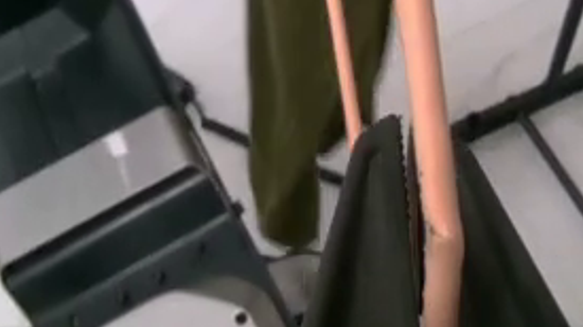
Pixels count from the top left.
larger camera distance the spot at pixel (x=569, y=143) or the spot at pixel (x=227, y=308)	The spot at pixel (x=569, y=143).
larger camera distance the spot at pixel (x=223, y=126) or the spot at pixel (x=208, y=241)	The spot at pixel (x=223, y=126).
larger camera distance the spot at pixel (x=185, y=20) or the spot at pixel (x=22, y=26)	The spot at pixel (x=185, y=20).
